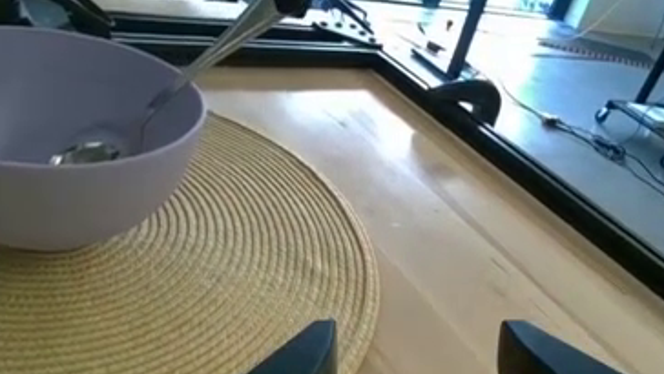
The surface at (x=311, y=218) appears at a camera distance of 15.3 in.
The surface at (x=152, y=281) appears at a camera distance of 12.0 in.
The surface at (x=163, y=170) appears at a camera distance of 11.1 in.
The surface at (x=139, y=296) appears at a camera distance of 11.6 in.
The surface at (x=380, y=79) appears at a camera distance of 25.8 in.
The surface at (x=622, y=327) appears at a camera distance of 14.4 in.
